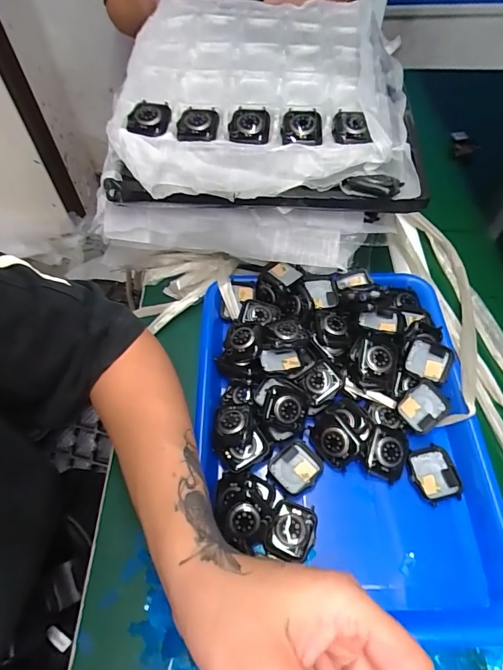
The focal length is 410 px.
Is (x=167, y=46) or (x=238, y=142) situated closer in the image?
(x=238, y=142)

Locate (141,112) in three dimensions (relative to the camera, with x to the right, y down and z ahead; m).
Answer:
(-0.107, -0.217, 0.400)

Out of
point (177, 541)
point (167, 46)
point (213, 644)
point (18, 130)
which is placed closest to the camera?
point (213, 644)

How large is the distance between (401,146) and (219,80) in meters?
0.20

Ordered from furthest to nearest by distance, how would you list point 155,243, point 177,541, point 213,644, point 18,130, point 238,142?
point 18,130
point 155,243
point 238,142
point 177,541
point 213,644

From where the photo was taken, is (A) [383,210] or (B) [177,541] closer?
(B) [177,541]

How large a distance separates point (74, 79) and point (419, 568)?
1.67 m

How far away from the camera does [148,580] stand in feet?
1.06

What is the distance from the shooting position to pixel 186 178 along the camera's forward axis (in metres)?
0.38

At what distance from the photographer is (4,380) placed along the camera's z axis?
30.7 cm

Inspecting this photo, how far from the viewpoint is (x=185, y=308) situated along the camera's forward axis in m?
0.46

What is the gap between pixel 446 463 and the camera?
362 mm

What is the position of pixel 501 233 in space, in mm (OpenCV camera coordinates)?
(657, -268, 1079)

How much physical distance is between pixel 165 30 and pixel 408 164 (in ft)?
1.14

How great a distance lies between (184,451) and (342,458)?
6.07 inches

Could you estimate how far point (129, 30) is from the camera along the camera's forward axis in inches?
40.59

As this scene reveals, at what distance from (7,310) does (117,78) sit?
1.28m

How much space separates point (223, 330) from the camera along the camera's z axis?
0.45m

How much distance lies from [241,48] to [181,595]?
0.53 meters

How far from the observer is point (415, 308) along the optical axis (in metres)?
0.43

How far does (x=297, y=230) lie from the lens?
411mm

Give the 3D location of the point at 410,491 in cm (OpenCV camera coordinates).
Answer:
(13.7, 13.6, 35.4)

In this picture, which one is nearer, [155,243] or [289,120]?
[289,120]
